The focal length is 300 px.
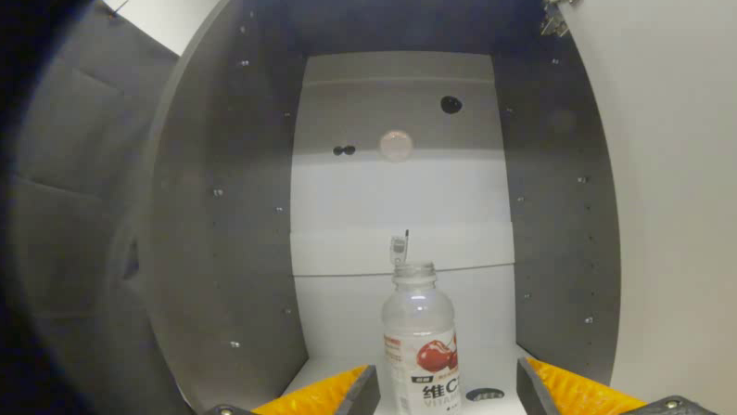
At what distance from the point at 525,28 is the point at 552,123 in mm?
194

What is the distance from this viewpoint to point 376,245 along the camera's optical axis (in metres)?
0.474

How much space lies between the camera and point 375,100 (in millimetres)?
507

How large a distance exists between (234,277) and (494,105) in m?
0.520

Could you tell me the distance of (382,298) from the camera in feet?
1.518

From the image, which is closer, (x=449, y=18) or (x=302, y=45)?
(x=449, y=18)

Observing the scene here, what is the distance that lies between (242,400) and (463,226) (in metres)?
0.428

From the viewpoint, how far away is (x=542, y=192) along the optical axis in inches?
13.19

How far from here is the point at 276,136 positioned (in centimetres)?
42.6

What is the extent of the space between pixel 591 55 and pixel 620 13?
0.063 metres

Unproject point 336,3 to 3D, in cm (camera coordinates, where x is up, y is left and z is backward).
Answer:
(32.9, 7.4, -33.4)

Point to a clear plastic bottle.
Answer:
[420, 351]

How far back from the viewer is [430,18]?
377 mm

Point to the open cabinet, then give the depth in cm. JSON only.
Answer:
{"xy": [219, 226], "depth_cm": 27.3}

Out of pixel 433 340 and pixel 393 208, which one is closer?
pixel 433 340

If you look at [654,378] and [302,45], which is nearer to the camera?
[654,378]

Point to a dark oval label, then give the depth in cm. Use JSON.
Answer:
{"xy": [485, 395], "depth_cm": 28.9}

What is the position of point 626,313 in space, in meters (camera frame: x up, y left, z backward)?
(-0.103, -0.205, -0.161)

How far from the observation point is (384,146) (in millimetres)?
494

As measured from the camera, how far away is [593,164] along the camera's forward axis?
0.217m
